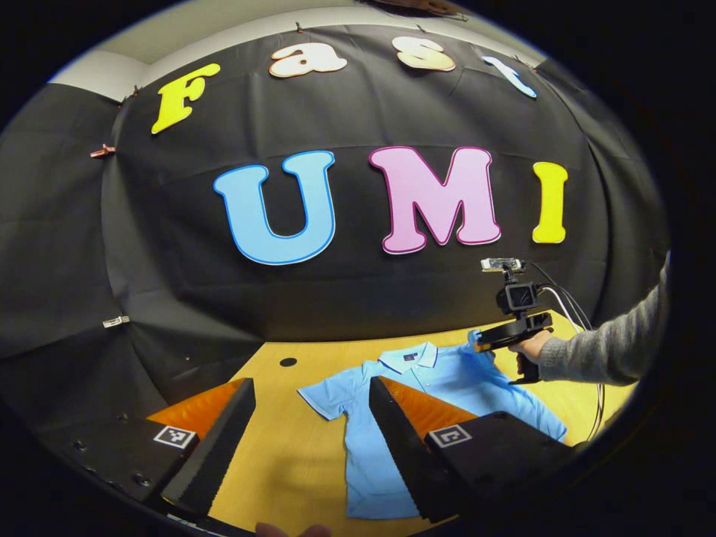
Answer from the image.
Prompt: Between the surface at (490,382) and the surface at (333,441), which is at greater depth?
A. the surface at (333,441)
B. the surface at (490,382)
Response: B

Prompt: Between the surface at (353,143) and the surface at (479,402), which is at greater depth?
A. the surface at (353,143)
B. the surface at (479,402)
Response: A

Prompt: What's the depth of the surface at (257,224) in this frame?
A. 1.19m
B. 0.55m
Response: B

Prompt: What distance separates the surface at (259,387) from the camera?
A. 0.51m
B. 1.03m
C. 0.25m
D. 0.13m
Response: A

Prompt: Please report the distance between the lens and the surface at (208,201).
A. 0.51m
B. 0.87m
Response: A

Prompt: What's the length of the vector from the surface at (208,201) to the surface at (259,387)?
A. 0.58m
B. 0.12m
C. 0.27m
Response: A

